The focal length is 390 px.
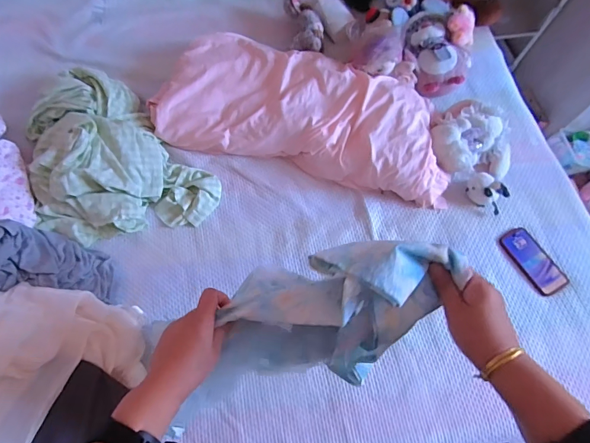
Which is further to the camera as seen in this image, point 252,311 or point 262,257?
point 262,257

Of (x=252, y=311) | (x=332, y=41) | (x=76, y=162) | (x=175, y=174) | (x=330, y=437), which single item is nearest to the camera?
(x=252, y=311)

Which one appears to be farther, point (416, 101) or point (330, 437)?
point (416, 101)

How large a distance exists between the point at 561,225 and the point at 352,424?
2.544 feet

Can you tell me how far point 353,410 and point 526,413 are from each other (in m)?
0.55

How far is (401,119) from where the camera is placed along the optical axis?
1.04m

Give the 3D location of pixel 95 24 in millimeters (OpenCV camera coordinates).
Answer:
(-672, -663, 1260)

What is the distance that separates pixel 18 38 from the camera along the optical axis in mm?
1167

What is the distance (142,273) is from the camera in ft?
3.08

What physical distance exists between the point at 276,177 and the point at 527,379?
81.1 cm

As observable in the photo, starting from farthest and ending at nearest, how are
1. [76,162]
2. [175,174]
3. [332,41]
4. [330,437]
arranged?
[332,41]
[175,174]
[76,162]
[330,437]

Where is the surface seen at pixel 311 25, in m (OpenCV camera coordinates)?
(0.049, -0.612, 1.208)

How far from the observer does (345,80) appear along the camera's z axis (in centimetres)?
106.9

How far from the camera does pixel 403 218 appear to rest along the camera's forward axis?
1.06m

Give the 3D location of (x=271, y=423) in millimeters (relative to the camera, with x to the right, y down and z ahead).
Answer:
(-52, 426, 828)

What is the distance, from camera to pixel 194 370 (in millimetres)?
425

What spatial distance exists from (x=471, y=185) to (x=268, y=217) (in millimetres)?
547

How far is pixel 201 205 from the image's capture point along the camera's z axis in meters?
1.00

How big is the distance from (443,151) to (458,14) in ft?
1.55

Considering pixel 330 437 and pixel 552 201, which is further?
pixel 552 201

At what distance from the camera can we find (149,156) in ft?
3.26

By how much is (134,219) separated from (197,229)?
0.16 meters

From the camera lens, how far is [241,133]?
1.04m
